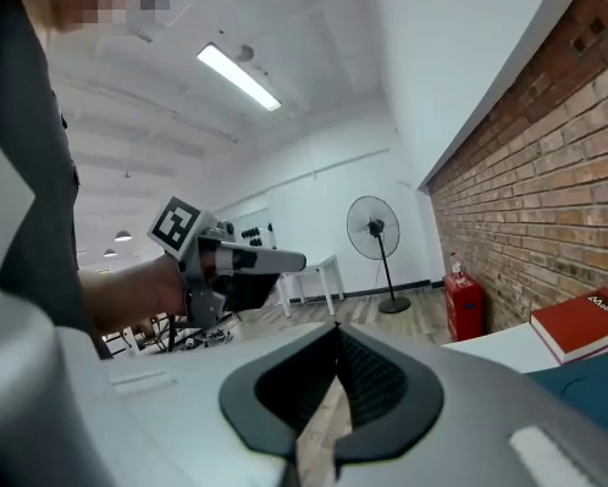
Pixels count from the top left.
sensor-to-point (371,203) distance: 214 cm
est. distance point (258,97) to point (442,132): 207 cm
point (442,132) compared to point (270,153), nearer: Point (442,132)
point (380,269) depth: 257 cm
